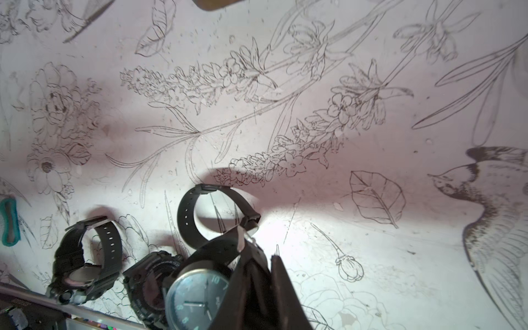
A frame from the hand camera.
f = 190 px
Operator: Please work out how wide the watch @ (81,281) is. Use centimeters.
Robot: 7.7 centimeters
